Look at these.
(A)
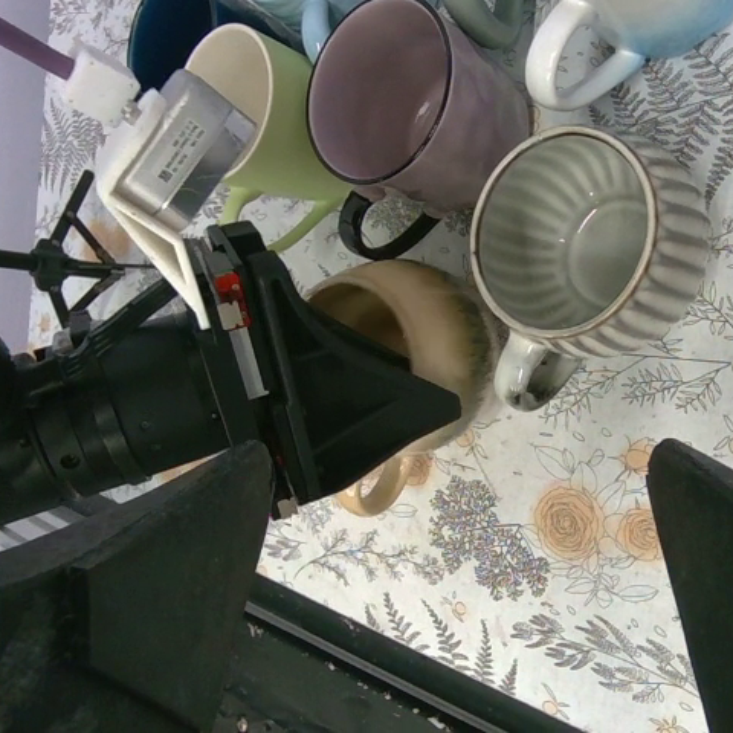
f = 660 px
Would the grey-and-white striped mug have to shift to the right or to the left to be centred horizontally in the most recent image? left
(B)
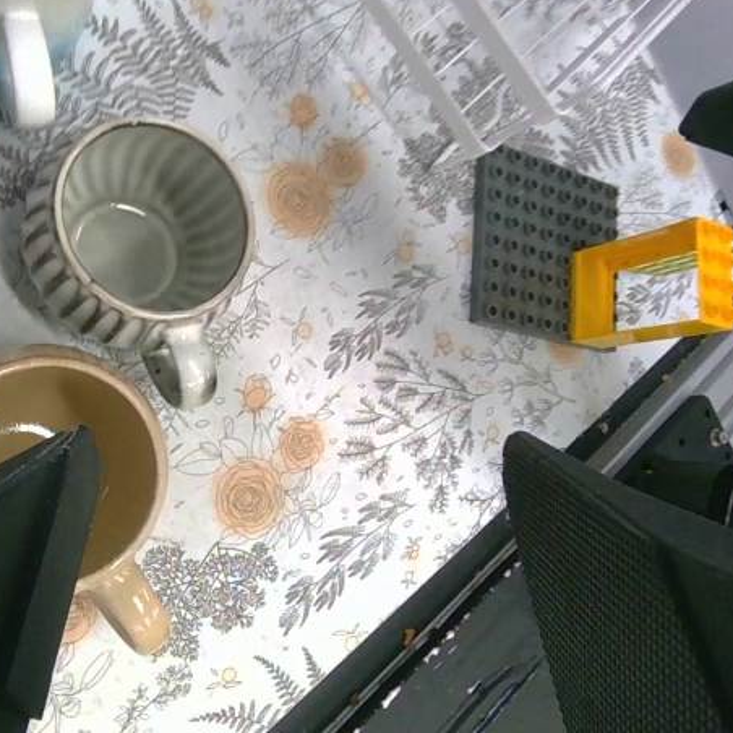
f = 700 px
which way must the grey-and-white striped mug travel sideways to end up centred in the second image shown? right
